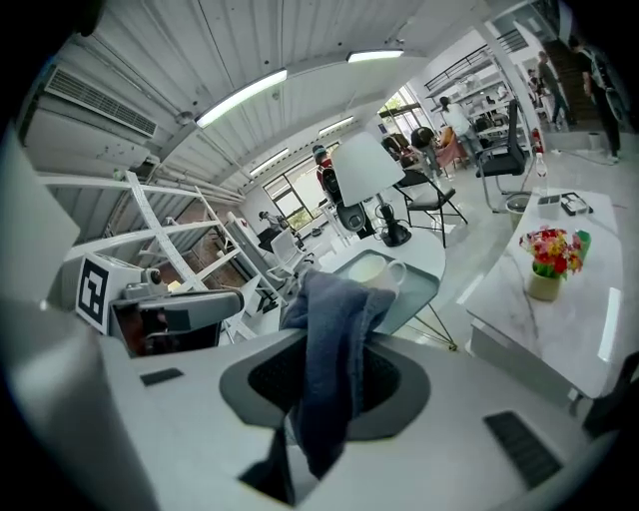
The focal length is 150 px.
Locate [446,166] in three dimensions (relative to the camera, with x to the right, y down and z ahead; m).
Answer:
(2.813, -1.982, 2.559)

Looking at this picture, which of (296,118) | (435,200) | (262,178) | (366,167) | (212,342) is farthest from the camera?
(262,178)

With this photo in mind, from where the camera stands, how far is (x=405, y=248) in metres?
0.44

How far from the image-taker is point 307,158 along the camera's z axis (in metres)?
4.24

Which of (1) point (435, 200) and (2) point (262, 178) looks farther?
(2) point (262, 178)

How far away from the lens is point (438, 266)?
0.976ft

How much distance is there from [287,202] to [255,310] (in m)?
3.33

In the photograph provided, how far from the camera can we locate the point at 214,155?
2254 millimetres

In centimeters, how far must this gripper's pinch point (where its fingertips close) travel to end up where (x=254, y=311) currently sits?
235.6

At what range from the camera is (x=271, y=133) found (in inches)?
113.13

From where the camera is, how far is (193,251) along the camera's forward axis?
166.3 cm

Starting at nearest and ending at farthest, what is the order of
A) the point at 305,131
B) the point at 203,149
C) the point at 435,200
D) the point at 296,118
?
the point at 435,200 → the point at 203,149 → the point at 296,118 → the point at 305,131

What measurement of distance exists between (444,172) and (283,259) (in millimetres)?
3814

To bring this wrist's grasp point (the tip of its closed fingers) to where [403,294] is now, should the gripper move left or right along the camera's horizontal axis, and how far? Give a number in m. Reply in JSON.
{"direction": "right", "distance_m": 0.185}

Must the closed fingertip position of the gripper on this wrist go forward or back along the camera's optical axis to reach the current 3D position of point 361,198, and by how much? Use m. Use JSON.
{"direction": "forward", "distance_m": 0.283}

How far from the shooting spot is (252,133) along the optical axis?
247.2 centimetres

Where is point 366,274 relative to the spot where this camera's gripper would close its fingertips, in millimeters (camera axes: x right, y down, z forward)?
(93, -12, 177)

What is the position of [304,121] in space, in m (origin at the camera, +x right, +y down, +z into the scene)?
(-0.467, -3.344, 3.081)

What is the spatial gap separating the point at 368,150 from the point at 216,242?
8.894 ft

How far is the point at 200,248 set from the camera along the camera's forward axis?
173.9cm

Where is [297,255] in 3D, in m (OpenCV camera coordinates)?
(-0.373, 0.036, 2.187)

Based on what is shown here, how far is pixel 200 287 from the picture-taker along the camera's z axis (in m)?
0.84

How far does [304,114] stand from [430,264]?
4.20m

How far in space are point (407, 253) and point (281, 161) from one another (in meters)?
4.97

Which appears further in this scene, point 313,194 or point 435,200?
point 313,194

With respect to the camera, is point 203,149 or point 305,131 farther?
point 305,131

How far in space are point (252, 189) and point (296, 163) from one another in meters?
1.58
